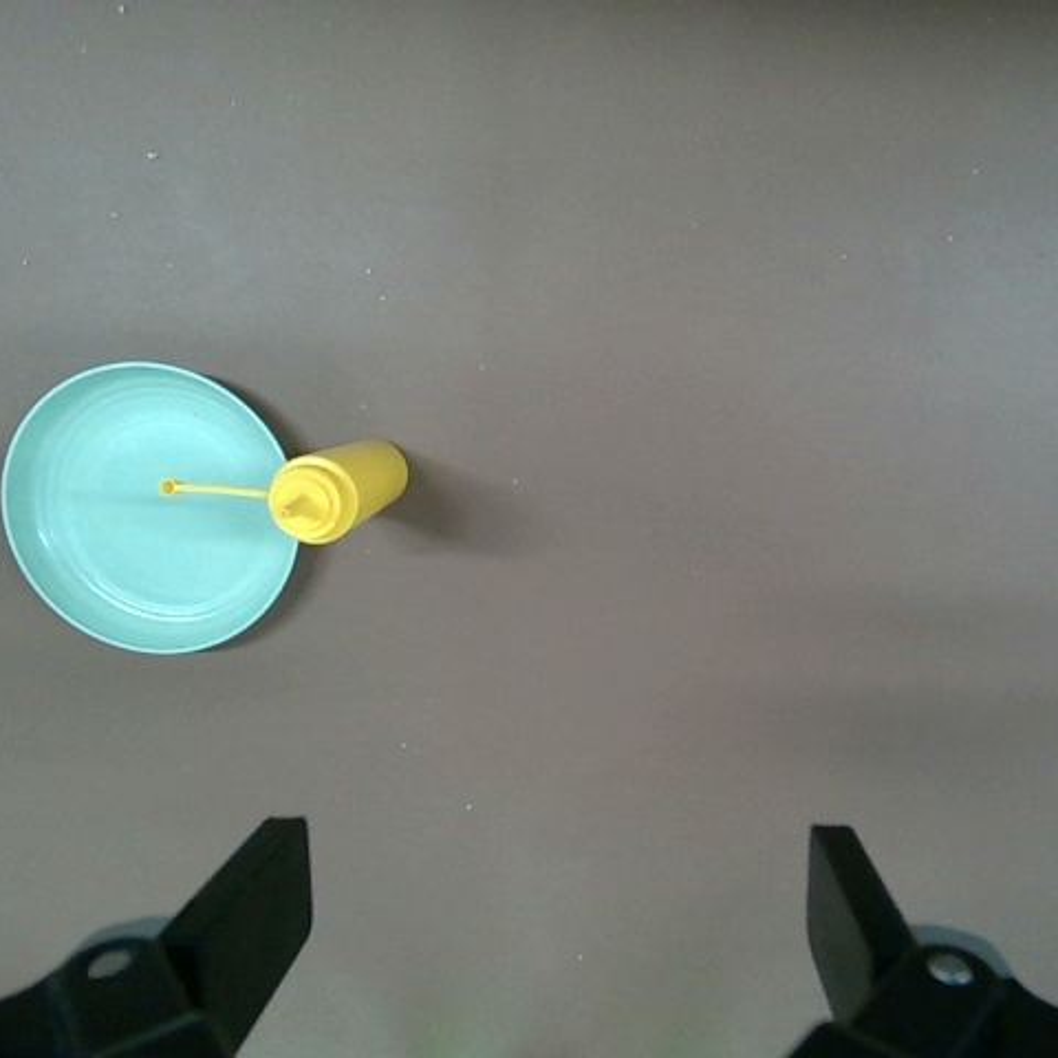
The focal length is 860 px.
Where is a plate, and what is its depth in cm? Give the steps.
Position in the image: (148, 571)
Endpoints: (125, 364), (167, 652)
Apparent size = √((167 - 125)² + (652 - 364)²) = 291 px
Physical size ≈ 19.8 cm
Distance from the camera = focal length × physical size / apparent size = 860 × 19.8 / 291 = 58.5 cm
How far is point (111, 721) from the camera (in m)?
0.623
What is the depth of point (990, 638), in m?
0.624
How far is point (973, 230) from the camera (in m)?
0.574
